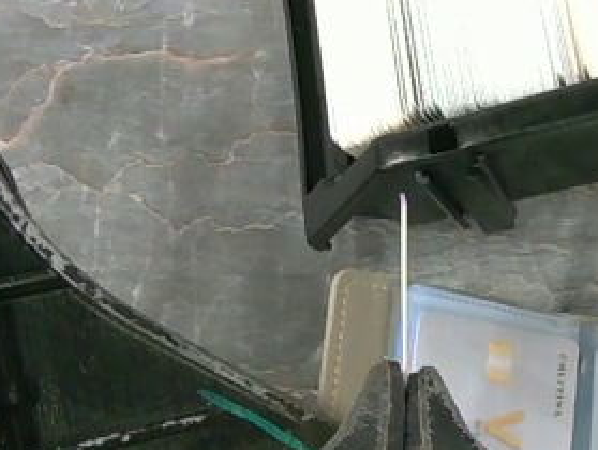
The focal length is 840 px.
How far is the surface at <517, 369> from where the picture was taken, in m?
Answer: Its depth is about 0.247 m.
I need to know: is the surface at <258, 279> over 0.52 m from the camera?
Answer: no
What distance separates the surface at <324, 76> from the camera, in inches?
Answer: It's roughly 9.7 in from the lens.
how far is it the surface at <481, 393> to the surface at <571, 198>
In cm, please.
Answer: ~7.0 cm
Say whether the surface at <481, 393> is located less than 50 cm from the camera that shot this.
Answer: yes
